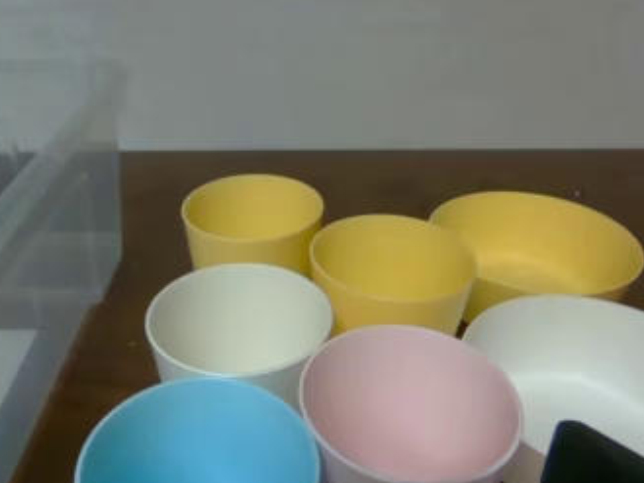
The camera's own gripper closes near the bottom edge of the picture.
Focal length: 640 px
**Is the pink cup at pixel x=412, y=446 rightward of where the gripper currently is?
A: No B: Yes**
B

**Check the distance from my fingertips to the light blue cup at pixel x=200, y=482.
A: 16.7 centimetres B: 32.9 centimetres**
A

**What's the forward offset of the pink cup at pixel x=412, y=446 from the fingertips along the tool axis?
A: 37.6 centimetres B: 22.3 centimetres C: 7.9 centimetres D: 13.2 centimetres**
D

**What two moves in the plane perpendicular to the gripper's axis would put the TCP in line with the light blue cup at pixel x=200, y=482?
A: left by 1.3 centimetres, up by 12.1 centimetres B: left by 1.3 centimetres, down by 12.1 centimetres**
B

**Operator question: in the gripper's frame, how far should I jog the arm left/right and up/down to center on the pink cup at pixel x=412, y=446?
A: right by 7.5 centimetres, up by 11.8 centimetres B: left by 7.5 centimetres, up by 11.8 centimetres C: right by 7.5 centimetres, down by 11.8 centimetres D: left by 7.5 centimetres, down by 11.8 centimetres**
C

